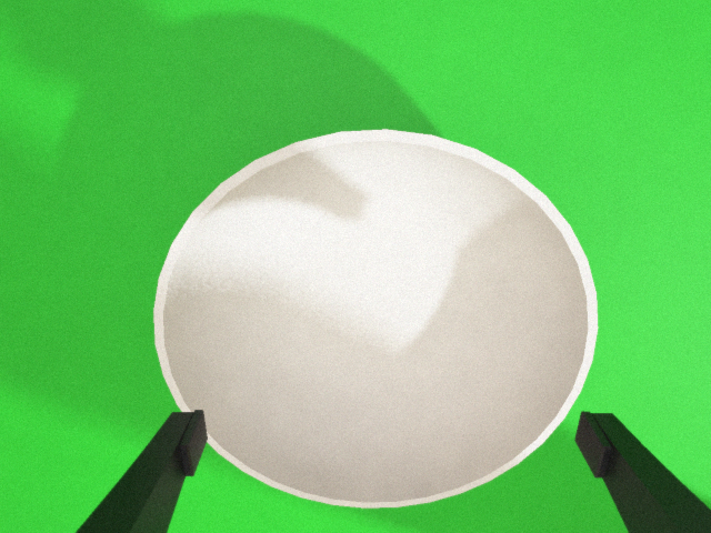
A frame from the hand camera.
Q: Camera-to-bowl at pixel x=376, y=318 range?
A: 20.5 cm.
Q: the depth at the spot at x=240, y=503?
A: 25.6 cm.
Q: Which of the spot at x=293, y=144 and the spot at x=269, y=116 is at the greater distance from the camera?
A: The spot at x=269, y=116.
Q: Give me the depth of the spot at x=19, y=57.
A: 17.0 cm.
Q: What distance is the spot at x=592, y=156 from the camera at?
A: 18.1 cm.
